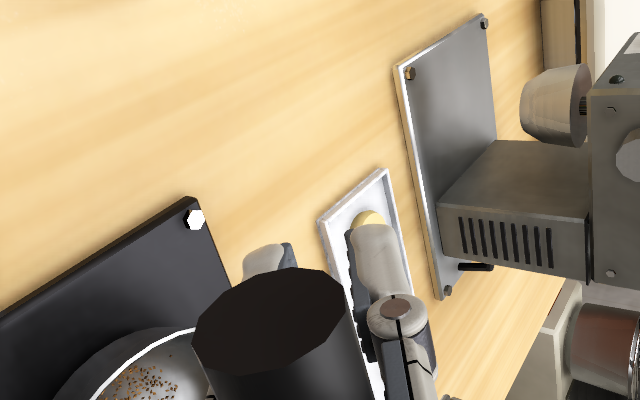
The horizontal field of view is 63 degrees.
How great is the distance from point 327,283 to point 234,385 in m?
0.02

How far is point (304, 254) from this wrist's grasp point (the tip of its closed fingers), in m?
0.29

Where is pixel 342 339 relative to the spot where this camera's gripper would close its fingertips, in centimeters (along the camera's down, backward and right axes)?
(-0.3, 5.4, 0.2)

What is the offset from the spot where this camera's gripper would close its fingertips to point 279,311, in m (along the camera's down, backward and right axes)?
(-0.006, 0.050, -0.007)

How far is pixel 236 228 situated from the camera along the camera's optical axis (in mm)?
363

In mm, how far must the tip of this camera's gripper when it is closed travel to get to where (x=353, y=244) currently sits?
14

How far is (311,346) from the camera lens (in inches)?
2.72

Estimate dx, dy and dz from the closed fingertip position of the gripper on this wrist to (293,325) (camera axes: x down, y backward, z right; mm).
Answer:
(-5, 54, -4)

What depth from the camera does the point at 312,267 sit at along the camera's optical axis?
1.415 feet

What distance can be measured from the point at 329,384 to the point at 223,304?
2.2cm

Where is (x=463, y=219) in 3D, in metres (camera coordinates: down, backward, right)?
(0.020, -0.542, 0.150)

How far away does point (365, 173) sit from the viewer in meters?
0.48

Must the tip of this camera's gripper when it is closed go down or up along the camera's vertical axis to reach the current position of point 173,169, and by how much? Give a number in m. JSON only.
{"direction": "up", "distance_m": 0.042}

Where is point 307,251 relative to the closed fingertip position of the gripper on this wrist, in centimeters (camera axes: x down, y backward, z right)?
(1.9, -29.7, -1.1)

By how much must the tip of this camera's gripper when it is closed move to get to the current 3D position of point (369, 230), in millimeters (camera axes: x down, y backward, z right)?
(-15, -4, 12)

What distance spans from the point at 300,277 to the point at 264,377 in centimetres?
2.0

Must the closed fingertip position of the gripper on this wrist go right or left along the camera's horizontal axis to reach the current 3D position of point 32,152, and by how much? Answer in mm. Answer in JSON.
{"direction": "left", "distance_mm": 142}

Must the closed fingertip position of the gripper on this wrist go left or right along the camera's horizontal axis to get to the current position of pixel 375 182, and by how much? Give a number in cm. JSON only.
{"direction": "right", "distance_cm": 5.0}

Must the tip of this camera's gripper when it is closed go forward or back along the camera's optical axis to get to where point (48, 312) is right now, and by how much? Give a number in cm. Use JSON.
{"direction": "forward", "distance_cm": 13.0}

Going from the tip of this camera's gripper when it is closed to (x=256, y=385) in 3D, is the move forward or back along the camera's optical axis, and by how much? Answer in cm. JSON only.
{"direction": "back", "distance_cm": 5.9}
